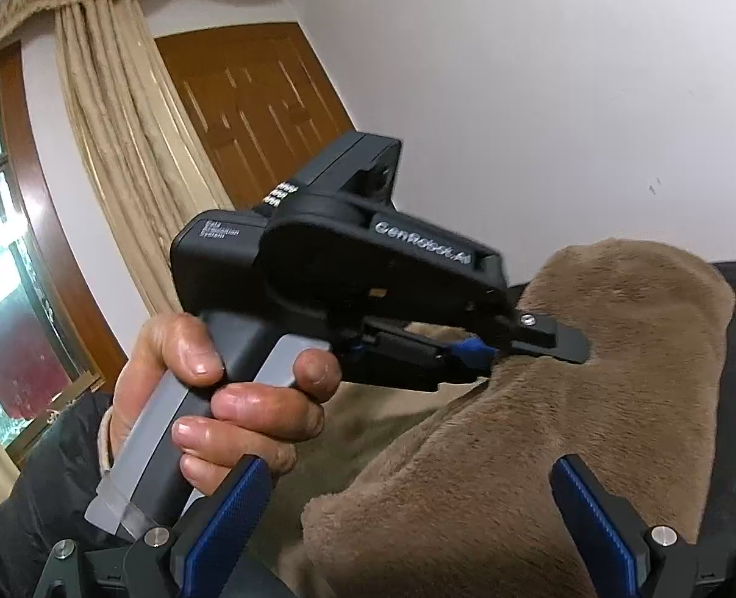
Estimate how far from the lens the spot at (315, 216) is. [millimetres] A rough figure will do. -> 115 mm
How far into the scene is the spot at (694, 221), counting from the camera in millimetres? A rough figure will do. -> 966 mm
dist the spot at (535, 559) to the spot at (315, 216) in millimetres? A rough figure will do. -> 130 mm
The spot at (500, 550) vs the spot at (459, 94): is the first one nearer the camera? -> yep
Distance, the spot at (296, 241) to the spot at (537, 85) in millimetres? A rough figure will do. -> 1413 mm
